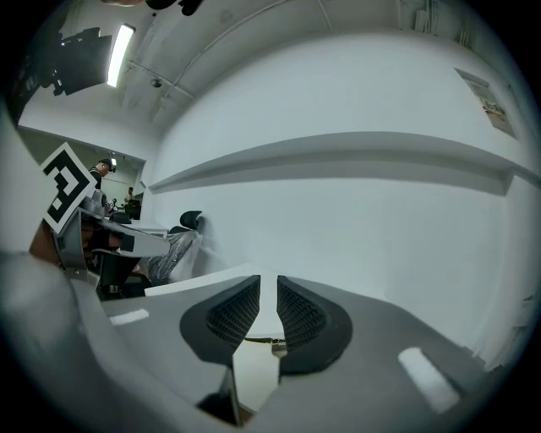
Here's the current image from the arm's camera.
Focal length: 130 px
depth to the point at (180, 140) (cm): 143
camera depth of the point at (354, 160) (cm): 57
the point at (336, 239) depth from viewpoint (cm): 58
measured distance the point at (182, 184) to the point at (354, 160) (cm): 186
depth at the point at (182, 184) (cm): 150
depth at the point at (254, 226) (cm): 83
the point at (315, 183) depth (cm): 66
